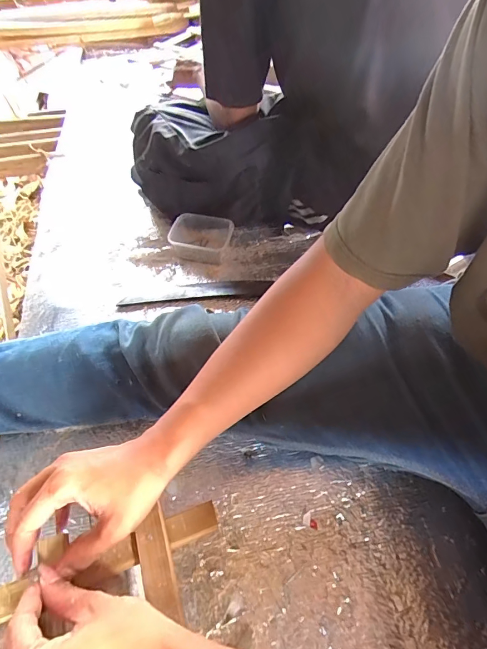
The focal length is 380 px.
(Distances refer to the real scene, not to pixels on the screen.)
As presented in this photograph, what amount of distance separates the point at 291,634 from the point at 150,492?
0.20 meters

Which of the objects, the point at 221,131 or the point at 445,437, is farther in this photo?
the point at 221,131

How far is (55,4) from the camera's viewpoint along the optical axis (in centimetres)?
120.5

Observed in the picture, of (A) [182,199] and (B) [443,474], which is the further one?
(A) [182,199]

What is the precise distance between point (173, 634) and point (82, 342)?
33.9 cm

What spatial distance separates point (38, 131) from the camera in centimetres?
100.1

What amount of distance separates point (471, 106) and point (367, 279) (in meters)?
0.14

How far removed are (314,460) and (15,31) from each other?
1648 mm

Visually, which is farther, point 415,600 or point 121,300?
point 121,300

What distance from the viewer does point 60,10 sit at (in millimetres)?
1233

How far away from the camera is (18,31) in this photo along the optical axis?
1283 millimetres

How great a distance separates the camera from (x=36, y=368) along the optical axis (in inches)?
19.20

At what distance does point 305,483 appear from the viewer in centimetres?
44.6

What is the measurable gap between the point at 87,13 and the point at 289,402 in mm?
1429

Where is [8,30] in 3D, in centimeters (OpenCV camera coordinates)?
(-78.6, -98.3, 128.1)

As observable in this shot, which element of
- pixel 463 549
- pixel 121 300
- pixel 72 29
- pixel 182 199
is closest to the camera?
pixel 463 549

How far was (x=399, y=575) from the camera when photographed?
15.27 inches

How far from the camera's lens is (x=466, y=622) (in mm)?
361

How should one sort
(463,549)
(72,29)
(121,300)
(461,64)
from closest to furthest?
(461,64) < (463,549) < (121,300) < (72,29)

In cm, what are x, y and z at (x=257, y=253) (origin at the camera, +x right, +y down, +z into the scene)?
(2.5, -12.9, 69.9)

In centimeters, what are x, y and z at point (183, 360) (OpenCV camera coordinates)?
(-6.8, 4.0, 43.0)

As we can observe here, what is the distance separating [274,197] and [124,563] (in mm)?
579

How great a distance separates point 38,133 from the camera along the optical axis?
100.1cm
